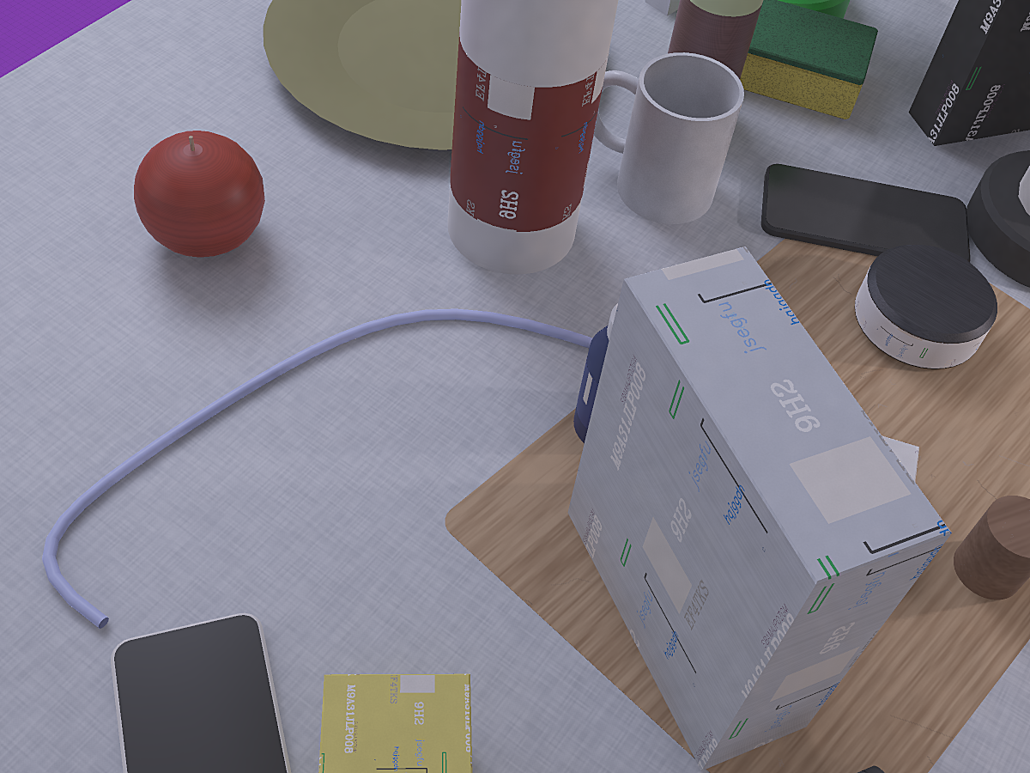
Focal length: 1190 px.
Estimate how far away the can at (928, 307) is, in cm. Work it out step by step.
True size ≈ 8.3 cm
Endpoints: (865, 276), (985, 336)
Size in the image = √((985 - 865)² + (336 - 276)²) = 134 px
Depth = focal length × true size / size in the image = 1190 × 8.3 / 134 = 73.7 cm
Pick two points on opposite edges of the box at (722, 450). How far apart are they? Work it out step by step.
True size ≈ 21.5 cm
Endpoints: (632, 276), (841, 680)
Size in the image = √((841 - 632)² + (680 - 276)²) = 455 px
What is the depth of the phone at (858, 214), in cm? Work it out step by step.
True size ≈ 14.7 cm
Endpoints: (763, 197), (969, 236)
Size in the image = √((969 - 763)² + (236 - 197)²) = 210 px
Depth = focal length × true size / size in the image = 1190 × 14.7 / 210 = 83.3 cm
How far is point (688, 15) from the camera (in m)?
0.823
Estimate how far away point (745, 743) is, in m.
0.590
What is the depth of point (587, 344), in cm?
75.5
